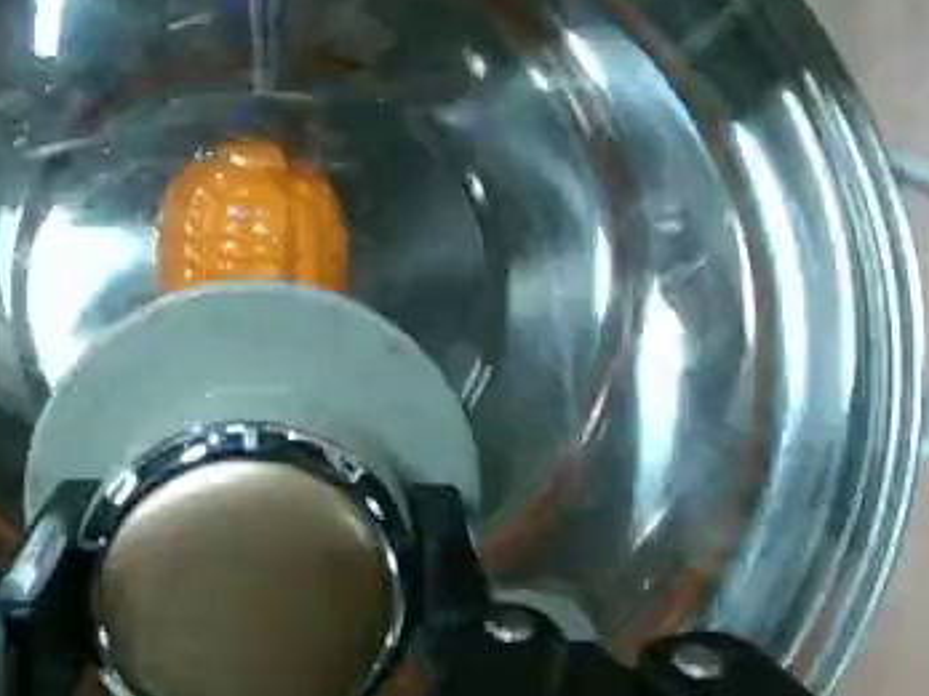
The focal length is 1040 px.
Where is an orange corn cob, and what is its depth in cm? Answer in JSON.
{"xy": [252, 222], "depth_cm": 22.1}
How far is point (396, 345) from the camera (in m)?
0.15
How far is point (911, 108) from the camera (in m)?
0.32
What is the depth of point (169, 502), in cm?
12.2
